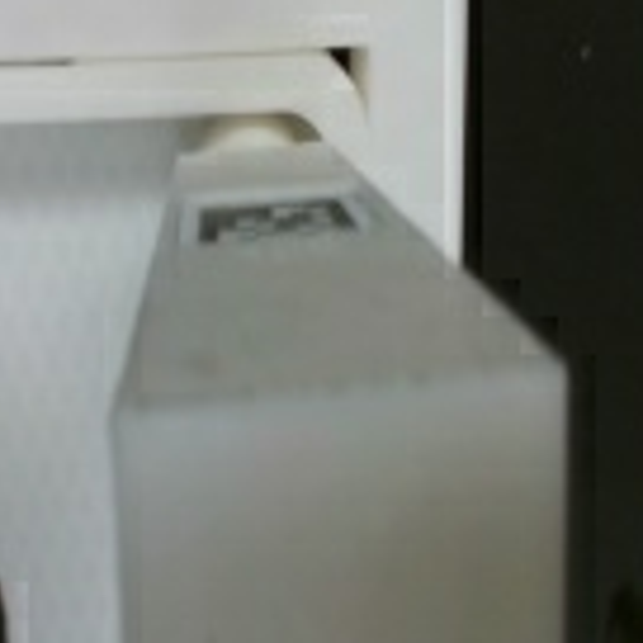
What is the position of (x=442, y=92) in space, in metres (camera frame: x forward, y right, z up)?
(0.159, 0.025, 0.027)

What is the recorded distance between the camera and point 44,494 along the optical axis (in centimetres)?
19.0

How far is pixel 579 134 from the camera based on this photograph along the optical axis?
7.62 inches

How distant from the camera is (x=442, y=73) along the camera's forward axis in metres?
0.158

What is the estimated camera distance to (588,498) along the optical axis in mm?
210

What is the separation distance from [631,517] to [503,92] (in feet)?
0.252

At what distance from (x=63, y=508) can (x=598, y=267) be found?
0.469ft

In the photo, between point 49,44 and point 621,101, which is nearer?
point 49,44

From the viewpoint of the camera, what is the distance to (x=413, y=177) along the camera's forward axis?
0.161m

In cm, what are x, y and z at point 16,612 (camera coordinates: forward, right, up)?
(19.4, -8.1, -4.3)

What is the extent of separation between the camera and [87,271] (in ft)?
0.596

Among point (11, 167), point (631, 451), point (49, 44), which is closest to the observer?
point (49, 44)

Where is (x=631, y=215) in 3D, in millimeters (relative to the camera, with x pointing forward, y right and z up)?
(199, 79, 16)

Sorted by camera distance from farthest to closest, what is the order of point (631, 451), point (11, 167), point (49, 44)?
point (631, 451) → point (11, 167) → point (49, 44)

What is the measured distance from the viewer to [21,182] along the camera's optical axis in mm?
176

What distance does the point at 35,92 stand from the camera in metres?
0.148

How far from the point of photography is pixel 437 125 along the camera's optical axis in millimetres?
160

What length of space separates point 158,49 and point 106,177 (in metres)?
0.036

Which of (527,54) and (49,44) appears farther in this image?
(527,54)

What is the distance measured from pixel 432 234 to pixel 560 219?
0.049m

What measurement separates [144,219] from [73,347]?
2.6 centimetres

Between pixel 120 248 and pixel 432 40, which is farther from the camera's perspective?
pixel 120 248
